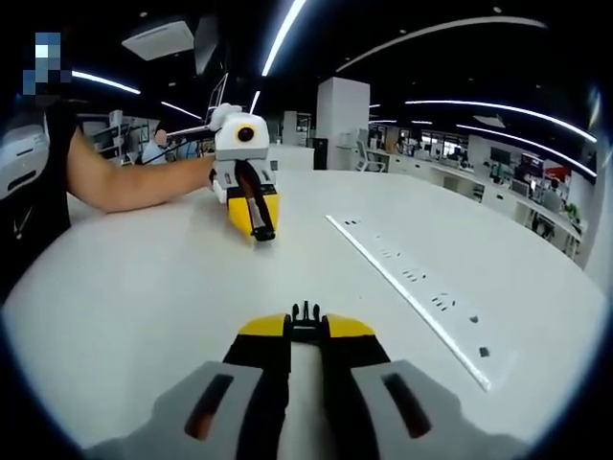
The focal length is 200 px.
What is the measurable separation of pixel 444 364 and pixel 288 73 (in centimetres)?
550.2

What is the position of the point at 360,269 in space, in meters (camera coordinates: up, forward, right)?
(-0.038, 0.181, 0.051)

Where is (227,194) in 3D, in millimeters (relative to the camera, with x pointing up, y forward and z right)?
(43, 231, -96)

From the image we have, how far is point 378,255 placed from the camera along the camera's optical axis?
203 mm

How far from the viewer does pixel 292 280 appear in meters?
0.17

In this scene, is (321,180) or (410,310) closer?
(410,310)

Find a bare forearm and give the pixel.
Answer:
(134,182)

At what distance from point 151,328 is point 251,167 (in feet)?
0.78

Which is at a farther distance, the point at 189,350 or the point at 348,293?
the point at 348,293

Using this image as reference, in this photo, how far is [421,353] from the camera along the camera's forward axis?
3.72 inches

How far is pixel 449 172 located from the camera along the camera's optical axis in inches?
67.77

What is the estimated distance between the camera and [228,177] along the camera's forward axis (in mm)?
252

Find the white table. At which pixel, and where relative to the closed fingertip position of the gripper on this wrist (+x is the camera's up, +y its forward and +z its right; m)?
(153,287), offset (0.002, 0.009, -0.148)

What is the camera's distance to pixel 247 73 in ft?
11.96

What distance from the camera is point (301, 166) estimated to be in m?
2.06

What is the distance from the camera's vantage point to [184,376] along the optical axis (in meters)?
0.08

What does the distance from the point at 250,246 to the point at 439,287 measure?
196mm

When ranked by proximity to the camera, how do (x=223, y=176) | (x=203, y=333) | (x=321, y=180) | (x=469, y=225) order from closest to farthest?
1. (x=203, y=333)
2. (x=223, y=176)
3. (x=469, y=225)
4. (x=321, y=180)

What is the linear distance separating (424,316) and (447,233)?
0.20 m
